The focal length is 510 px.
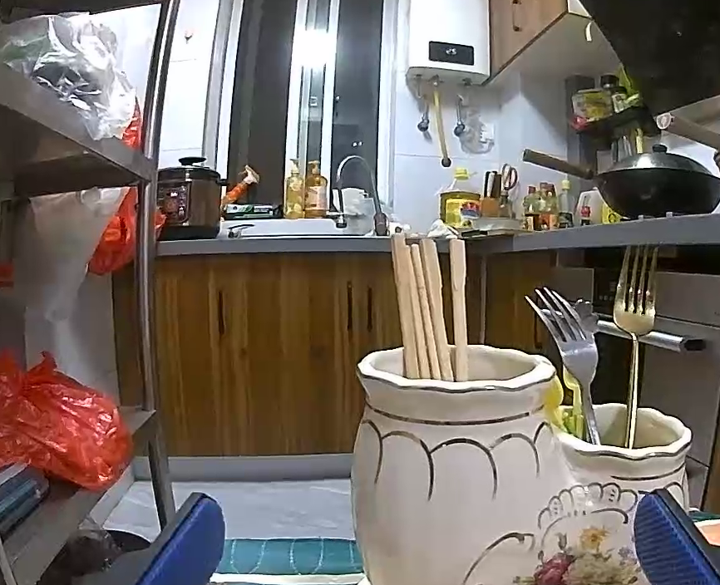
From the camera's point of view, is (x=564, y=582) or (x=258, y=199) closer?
(x=564, y=582)

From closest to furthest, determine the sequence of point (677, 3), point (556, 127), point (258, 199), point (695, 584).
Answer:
point (695, 584) → point (677, 3) → point (556, 127) → point (258, 199)

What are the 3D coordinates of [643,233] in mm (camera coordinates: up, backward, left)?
(109, -744, -458)

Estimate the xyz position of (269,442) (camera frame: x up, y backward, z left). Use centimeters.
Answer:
(-47.3, -158.2, 29.8)

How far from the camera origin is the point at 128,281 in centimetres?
151.6

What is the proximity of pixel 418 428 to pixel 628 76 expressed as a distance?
1618 millimetres

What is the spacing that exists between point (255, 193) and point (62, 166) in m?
1.572

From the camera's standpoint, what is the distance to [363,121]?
2267 mm

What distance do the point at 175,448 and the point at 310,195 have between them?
1.162m

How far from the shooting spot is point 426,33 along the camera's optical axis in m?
1.961

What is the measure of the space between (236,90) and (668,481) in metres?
2.365

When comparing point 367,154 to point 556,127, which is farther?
point 367,154

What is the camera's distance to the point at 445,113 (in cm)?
212.3

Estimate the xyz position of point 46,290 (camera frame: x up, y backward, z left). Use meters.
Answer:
(0.024, -0.885, 0.626)

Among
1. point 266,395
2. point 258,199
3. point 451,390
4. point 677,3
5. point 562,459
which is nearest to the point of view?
point 451,390

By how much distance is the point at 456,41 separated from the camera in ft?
6.465

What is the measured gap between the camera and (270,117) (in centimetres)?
222.1

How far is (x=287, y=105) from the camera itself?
2225 mm

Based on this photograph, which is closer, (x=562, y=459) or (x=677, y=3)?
(x=562, y=459)

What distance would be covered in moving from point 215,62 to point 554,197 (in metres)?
1.530

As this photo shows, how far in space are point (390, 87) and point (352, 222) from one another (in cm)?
70.7

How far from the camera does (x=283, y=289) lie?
156.5 cm

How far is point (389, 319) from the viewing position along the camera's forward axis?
1601 millimetres
